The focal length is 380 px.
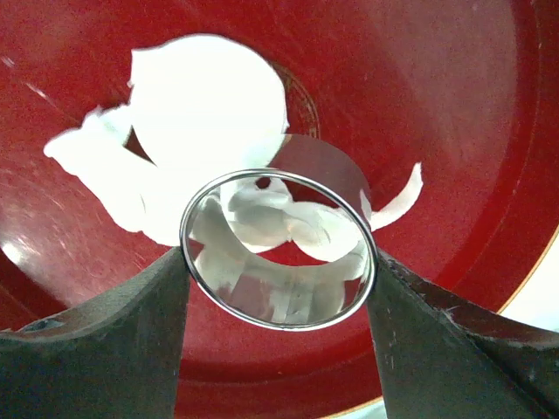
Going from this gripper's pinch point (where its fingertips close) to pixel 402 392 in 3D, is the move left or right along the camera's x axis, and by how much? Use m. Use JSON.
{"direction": "right", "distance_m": 0.033}

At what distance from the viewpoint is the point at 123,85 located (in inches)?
6.25

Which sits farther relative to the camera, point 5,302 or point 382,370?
point 5,302

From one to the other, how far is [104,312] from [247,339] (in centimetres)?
13.6

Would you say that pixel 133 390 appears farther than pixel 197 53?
No

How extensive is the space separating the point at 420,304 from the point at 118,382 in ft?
0.226

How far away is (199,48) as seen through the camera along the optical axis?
156mm

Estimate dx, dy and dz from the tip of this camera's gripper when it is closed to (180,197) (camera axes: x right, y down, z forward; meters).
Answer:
(-0.045, -0.023, 0.022)

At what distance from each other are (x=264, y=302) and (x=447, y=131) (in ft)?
0.387

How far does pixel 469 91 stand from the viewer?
0.568ft

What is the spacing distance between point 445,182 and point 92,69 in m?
0.170

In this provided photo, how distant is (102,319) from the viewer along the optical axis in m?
0.077

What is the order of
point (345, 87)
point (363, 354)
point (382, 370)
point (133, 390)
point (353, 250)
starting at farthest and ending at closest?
point (363, 354), point (345, 87), point (353, 250), point (382, 370), point (133, 390)

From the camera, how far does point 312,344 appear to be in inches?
8.35

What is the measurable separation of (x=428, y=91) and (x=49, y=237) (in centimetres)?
19.0

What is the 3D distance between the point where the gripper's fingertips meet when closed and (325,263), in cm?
2.5

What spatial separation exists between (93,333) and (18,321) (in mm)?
151

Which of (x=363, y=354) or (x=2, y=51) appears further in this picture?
(x=363, y=354)

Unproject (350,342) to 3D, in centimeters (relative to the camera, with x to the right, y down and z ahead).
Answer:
(4.0, 7.5, 21.2)

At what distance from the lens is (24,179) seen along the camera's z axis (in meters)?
0.168

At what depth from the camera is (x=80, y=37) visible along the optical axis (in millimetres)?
152

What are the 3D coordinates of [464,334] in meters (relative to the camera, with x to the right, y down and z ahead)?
(0.034, 0.023, 0.068)

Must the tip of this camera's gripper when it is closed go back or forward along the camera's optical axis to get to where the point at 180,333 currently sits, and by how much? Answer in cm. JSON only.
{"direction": "back", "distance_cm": 2.7}

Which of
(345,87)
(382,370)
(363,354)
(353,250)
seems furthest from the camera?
(363,354)

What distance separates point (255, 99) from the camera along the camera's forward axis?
6.44 inches

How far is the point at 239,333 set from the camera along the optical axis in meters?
0.206

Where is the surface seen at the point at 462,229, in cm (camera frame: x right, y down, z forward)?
(9.6, 1.0, 19.7)
